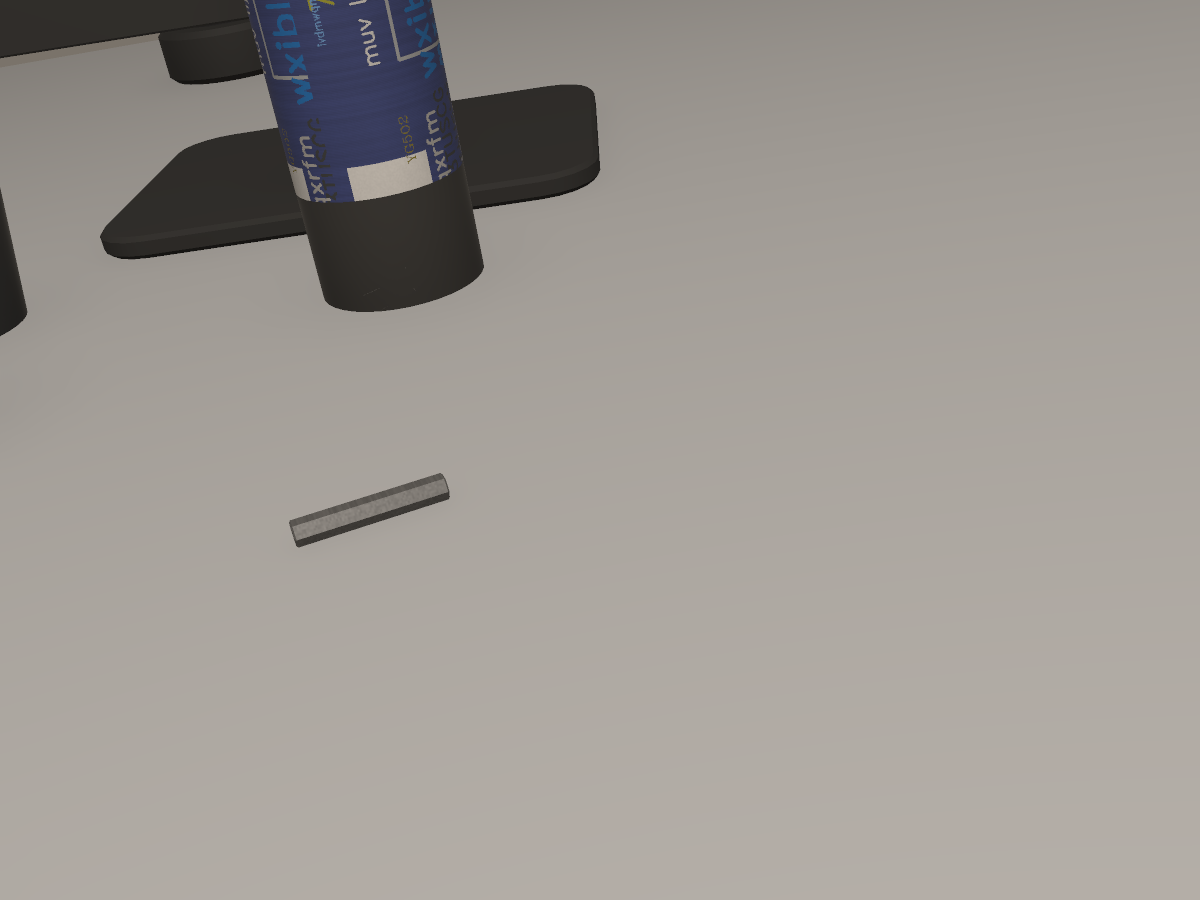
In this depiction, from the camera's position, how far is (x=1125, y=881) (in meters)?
0.19

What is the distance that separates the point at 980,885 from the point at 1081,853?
0.056 ft

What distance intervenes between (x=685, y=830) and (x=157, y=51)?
0.99m

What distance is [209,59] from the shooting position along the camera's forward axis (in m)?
0.87

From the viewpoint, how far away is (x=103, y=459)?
0.38 m

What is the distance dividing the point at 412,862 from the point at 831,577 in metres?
0.11

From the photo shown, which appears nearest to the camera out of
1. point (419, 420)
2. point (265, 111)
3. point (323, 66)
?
point (419, 420)

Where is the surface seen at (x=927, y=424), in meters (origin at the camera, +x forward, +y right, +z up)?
(0.322, 0.082, 0.006)

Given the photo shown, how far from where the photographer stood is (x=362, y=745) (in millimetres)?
245

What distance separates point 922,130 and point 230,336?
11.71 inches

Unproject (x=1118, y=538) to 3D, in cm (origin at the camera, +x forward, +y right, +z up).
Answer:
(26.8, 10.8, -1.8)

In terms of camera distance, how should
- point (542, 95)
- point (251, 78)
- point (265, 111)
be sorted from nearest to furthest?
point (542, 95) < point (265, 111) < point (251, 78)

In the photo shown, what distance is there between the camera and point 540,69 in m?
0.77

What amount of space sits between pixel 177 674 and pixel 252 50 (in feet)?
2.29

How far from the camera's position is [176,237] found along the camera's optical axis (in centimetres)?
53.9

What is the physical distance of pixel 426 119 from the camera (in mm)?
428

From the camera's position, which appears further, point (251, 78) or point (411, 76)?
point (251, 78)

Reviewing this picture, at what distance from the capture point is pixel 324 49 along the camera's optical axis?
40.6cm

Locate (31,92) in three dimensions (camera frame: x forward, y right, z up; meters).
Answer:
(0.962, -0.426, 0.268)

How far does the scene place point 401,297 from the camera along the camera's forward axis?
0.45 metres

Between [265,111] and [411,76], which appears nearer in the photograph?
[411,76]

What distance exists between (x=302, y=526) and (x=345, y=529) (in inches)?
0.42
